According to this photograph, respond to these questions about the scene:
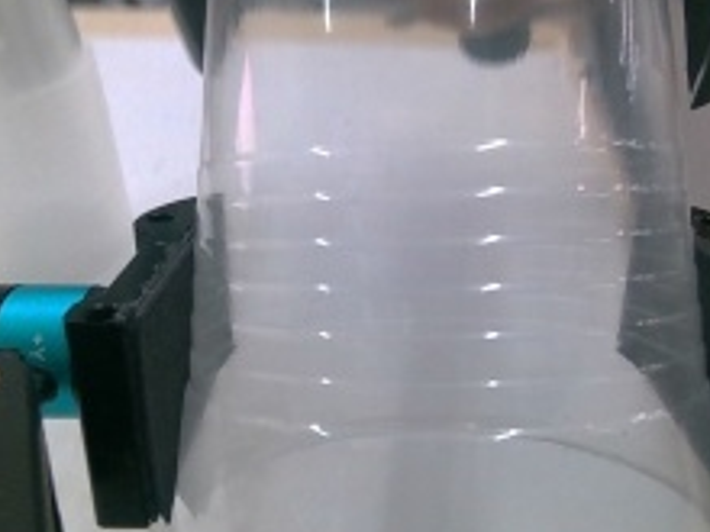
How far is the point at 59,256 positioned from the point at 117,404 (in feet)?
0.776

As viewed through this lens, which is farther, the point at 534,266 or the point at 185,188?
the point at 185,188

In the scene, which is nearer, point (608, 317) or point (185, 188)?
point (608, 317)

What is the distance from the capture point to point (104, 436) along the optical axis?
0.078 meters

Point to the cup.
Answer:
(456, 272)

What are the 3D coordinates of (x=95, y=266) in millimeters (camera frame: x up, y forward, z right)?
(0, 303, -112)

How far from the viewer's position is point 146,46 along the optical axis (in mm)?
526

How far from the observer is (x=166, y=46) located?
52.5 cm

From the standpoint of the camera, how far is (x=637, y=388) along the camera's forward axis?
8.2 cm

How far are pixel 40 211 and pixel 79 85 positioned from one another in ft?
0.170

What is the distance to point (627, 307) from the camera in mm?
83

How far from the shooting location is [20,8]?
237mm

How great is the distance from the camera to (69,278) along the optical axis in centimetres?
30.1

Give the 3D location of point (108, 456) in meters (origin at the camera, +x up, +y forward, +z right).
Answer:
(-0.021, 0.079, -0.027)

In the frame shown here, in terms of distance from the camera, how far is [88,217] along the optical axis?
0.292 metres

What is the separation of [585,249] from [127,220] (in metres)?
0.274
